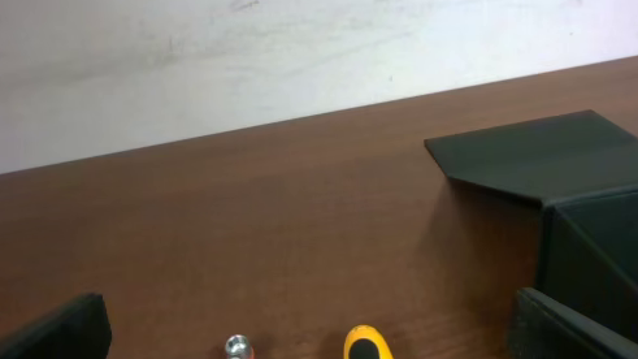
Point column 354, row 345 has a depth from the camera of 25.2 cm.
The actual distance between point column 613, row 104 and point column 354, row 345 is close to 47.0 cm.
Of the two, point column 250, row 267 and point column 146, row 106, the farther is point column 146, row 106.
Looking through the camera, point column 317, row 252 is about 37.0 cm away.
